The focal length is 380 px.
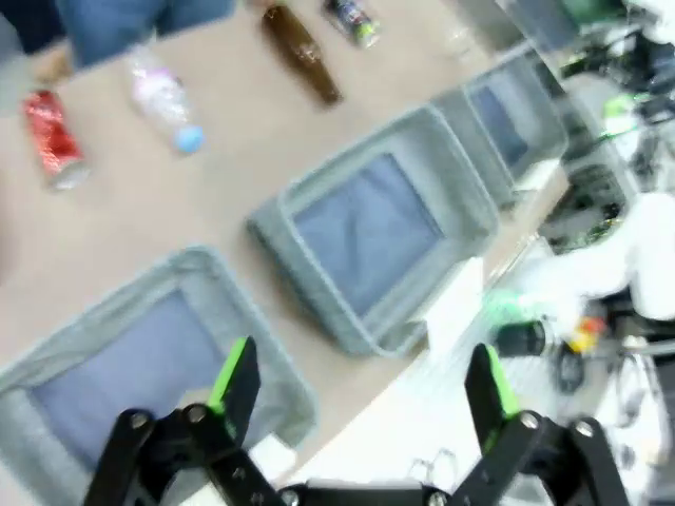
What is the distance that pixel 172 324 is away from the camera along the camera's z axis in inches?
15.36

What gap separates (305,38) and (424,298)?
0.435m

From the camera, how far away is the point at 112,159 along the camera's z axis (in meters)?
0.423

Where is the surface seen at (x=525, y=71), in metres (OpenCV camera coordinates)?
(0.382, -0.380, 0.644)

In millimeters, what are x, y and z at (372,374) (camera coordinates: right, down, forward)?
(47, 152, 484)

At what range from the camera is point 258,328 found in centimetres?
35.1

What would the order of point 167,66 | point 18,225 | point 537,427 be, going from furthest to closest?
1. point 167,66
2. point 18,225
3. point 537,427

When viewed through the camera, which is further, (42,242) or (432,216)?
(432,216)

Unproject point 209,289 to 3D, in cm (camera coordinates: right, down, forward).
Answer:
(-13.0, 3.1, 37.3)

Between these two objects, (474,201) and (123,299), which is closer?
(123,299)

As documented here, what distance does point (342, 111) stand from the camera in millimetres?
594

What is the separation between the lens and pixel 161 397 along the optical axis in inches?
14.39

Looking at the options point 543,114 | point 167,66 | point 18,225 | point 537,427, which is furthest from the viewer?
point 543,114

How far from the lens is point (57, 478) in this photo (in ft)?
0.871

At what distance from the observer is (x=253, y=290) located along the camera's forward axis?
455mm

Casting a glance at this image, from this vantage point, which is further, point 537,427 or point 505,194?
point 505,194

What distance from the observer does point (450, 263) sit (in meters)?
0.577

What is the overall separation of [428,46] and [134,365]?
2.709 feet

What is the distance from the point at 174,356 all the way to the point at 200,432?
0.331 metres

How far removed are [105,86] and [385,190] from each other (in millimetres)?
450

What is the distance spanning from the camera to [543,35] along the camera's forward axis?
1179mm

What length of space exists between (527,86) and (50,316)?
888mm

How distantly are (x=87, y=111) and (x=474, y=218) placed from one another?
0.583m
